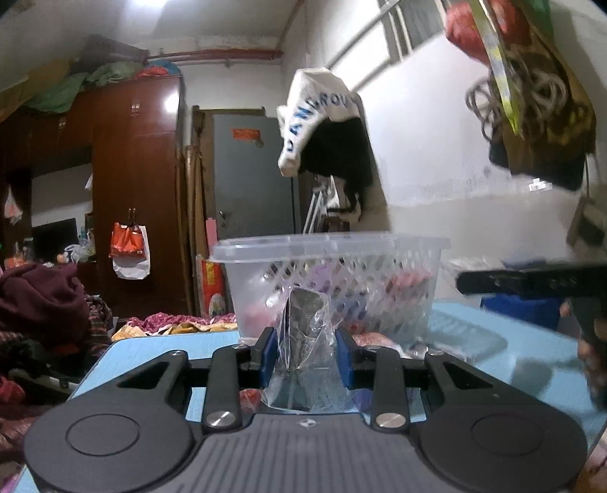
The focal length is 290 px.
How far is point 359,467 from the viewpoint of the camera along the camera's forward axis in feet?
0.144

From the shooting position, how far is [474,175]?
0.802 m

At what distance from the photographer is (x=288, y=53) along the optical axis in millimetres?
2476

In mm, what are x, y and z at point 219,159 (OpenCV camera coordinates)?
(-785, -827, 2530)

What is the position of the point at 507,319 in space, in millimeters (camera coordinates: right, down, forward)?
(318, 106, 353)

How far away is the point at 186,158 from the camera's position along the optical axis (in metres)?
2.494

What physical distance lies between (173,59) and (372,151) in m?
2.518

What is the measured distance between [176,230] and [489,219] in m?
2.129

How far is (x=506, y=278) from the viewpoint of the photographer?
0.516ft

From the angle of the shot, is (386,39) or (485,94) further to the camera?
(386,39)

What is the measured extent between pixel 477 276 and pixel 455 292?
33.97 inches

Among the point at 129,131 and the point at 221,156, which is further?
the point at 221,156

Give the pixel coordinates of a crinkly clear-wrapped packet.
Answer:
(303, 342)

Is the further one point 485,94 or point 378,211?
point 378,211

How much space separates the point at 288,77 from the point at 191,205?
160.5cm

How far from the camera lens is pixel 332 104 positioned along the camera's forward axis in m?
1.370

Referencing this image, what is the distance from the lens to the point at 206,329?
1.065 metres

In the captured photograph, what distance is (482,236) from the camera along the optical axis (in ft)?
2.598
